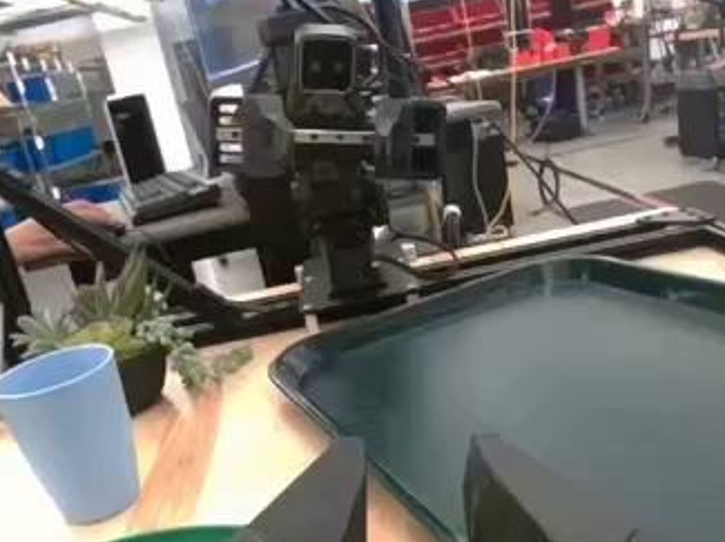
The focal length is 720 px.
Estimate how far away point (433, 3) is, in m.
4.092
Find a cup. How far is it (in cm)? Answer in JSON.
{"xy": [59, 395], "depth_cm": 43.6}
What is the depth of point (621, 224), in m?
0.784
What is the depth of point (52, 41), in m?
3.605
